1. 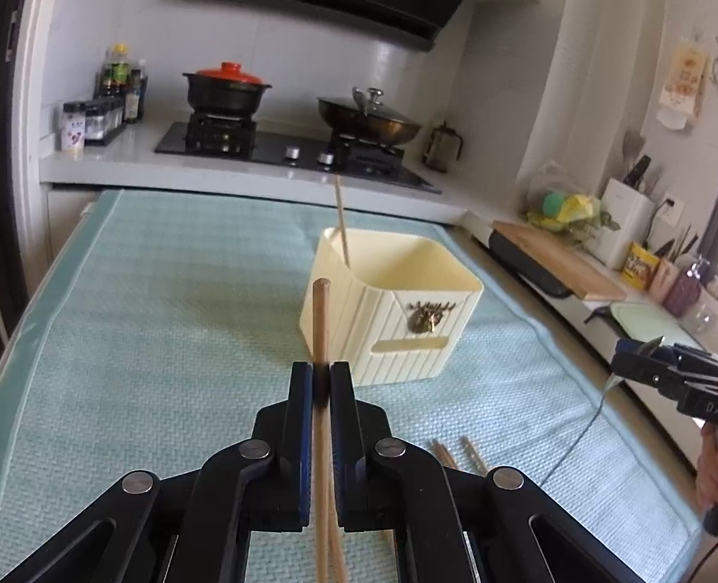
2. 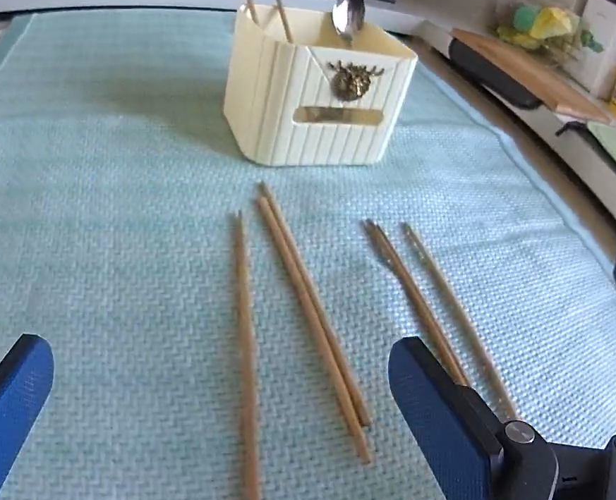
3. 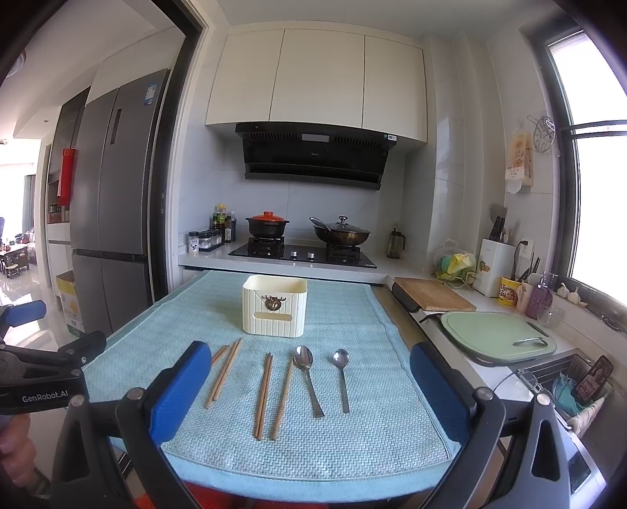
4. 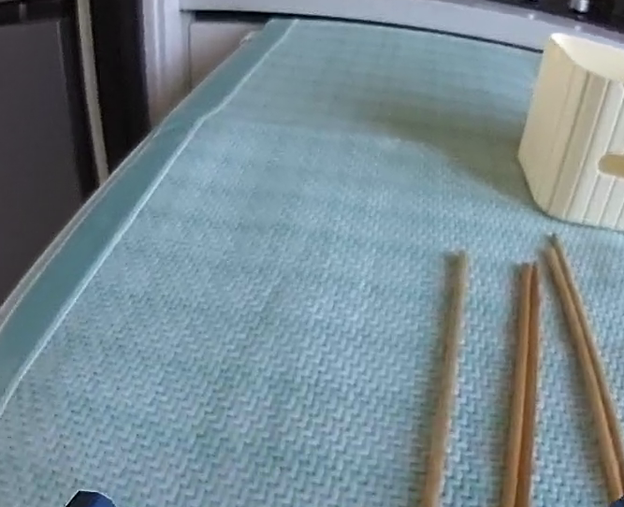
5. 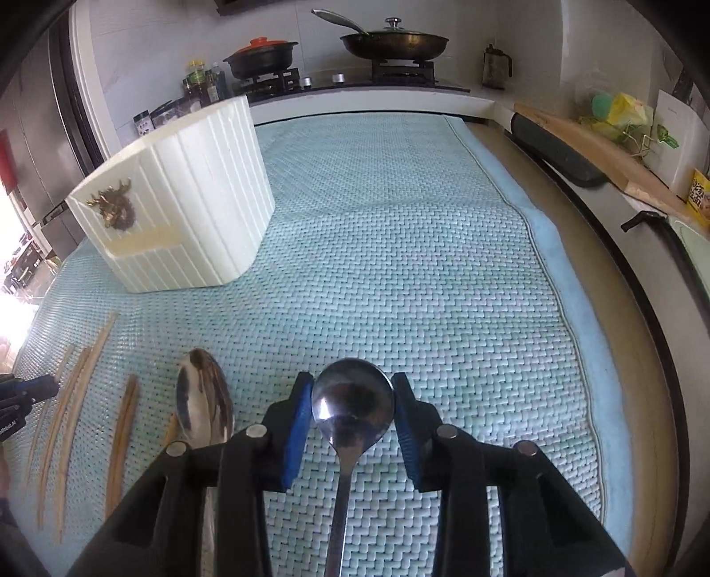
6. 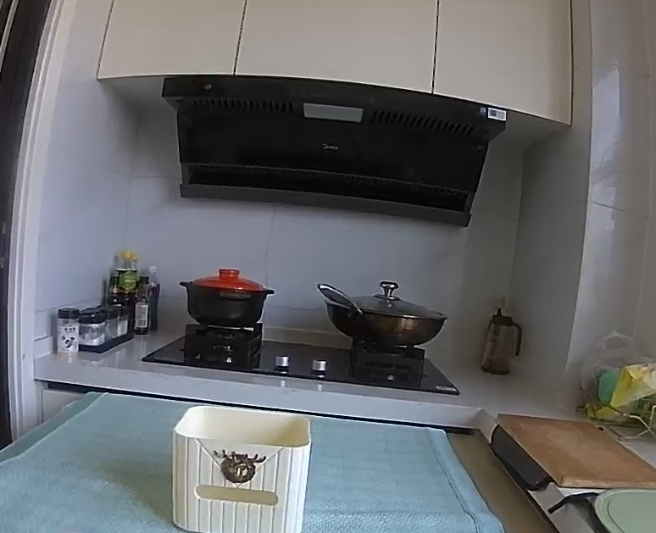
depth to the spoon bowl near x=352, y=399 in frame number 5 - 4.1 inches
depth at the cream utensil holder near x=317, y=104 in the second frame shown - 14.8 inches
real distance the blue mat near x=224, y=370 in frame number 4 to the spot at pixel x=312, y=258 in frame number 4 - 4.3 inches
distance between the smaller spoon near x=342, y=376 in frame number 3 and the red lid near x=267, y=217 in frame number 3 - 40.9 inches
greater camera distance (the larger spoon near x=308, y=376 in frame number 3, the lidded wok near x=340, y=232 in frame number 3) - The lidded wok
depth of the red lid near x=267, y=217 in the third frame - 51.7 inches
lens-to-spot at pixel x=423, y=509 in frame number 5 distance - 4.0 inches
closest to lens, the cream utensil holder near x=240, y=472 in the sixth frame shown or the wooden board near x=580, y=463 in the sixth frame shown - The cream utensil holder
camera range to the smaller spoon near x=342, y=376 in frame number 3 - 18.5 inches
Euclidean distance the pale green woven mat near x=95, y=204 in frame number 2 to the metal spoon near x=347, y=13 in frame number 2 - 13.1 inches
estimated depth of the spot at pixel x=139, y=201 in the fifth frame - 5.1 inches
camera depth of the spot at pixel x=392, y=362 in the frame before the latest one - 6.1 inches
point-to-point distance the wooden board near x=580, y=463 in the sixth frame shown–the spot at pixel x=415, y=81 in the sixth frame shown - 38.2 inches
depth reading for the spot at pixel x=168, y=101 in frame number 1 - 40.8 inches
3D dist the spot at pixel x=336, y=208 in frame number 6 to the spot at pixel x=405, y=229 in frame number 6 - 8.9 inches
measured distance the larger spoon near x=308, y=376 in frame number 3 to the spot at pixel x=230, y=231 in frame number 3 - 50.2 inches
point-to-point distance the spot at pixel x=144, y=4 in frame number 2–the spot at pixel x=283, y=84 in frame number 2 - 20.8 inches
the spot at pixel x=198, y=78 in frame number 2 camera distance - 20.4 inches
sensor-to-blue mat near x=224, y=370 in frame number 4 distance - 11.6 inches
